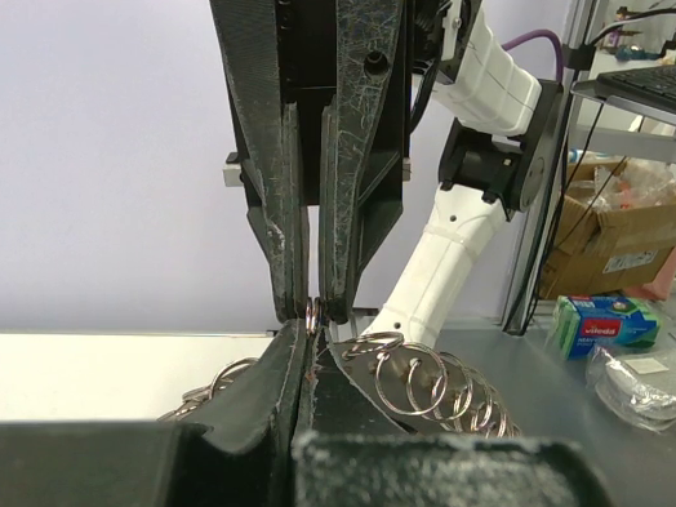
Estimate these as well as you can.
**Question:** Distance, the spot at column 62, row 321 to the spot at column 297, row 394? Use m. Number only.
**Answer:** 0.833

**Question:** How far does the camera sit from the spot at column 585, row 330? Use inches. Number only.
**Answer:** 27.9

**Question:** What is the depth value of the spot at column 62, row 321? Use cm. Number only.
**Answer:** 79.6

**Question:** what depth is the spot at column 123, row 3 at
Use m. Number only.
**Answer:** 0.607

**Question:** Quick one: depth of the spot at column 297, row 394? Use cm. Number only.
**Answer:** 9.1

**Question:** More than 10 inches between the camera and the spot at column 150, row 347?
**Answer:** yep

